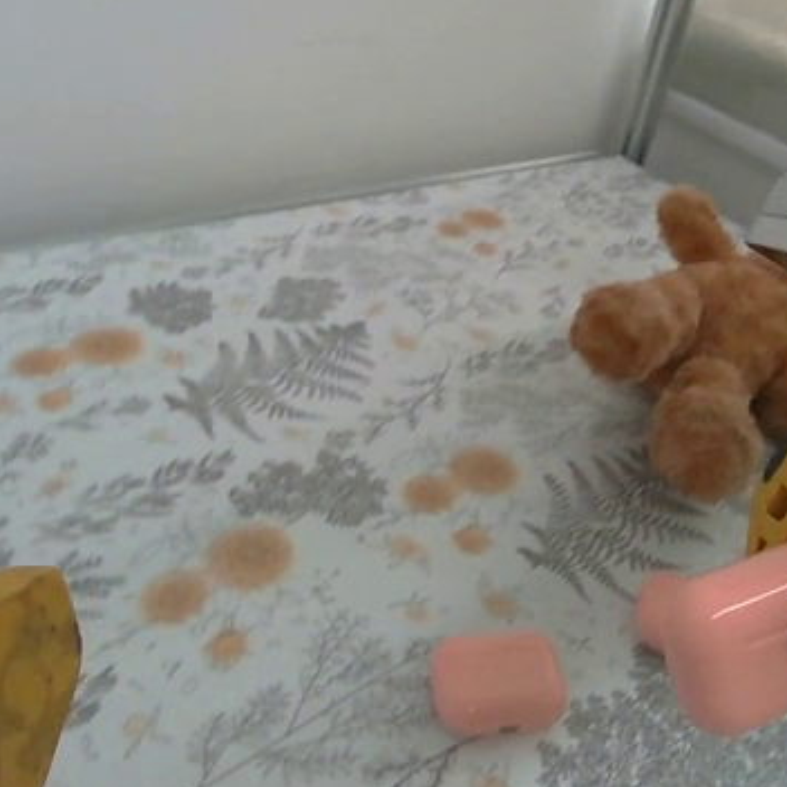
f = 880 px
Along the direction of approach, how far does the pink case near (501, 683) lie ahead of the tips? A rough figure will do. About 20 cm
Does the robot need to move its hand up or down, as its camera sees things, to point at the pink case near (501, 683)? Down
